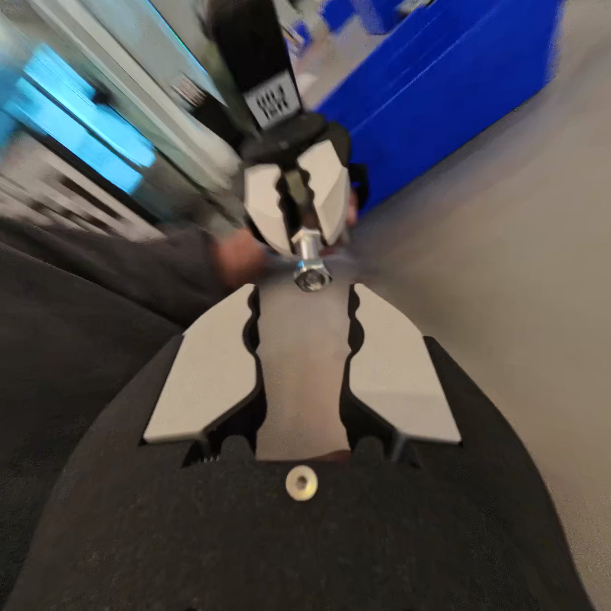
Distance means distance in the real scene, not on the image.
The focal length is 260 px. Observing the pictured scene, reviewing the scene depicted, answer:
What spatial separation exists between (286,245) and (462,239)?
7.60 inches

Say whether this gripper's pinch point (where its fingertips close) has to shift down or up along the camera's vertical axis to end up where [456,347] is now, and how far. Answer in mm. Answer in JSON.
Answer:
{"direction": "down", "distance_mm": 43}

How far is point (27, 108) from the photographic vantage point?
318.9 centimetres

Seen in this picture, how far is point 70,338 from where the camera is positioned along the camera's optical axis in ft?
0.92

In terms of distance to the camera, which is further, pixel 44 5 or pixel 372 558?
pixel 44 5

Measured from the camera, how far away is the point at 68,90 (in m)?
3.32

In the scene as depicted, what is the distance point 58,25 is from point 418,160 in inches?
215.52

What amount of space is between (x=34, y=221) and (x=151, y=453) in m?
0.68

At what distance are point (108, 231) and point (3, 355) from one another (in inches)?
17.15

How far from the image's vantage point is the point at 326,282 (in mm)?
128

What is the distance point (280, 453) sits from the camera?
242 mm

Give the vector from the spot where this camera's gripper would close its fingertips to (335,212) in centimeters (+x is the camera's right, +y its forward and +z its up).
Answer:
(1.8, 0.5, 4.4)

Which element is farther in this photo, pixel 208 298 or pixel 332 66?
pixel 332 66

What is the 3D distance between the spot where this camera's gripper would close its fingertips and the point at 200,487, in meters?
0.11

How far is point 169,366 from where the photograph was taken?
7.9 centimetres

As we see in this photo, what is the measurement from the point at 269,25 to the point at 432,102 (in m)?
0.19

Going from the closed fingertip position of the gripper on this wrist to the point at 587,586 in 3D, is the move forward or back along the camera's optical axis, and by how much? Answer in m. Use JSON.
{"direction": "back", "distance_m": 0.026}

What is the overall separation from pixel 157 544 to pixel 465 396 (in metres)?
0.07

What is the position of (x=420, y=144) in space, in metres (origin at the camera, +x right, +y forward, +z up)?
(0.134, 0.299, 0.188)

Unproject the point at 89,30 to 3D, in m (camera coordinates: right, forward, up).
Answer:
(-2.895, 3.442, 3.698)

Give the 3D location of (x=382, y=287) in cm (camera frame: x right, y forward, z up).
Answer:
(8.3, 27.6, 1.9)

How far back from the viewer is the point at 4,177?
1.537ft

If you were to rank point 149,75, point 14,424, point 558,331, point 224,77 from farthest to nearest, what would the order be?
point 149,75, point 224,77, point 14,424, point 558,331

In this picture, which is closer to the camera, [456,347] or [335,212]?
[335,212]

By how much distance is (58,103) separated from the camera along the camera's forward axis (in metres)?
3.29

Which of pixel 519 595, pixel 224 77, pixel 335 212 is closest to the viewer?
pixel 519 595

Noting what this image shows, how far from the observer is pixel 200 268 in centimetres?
40.5
